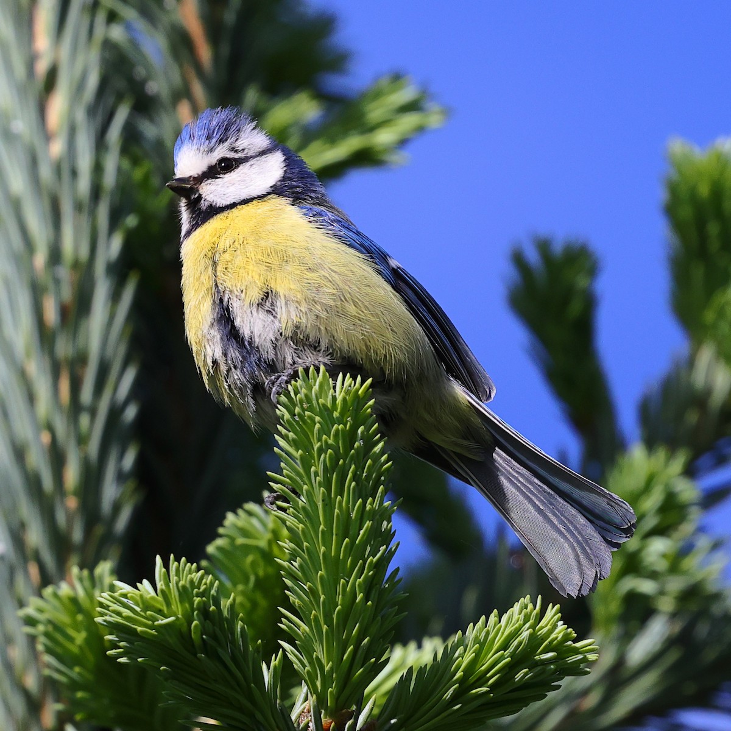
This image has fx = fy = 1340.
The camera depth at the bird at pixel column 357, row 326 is 9.9 inches.
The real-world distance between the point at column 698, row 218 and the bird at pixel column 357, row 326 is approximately 3.7 inches.
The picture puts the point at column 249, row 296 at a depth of 9.8 inches.
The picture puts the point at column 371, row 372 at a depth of 10.1 inches.
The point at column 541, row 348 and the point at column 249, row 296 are 3.4 inches apart.
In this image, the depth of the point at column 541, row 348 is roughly 12.1 inches.
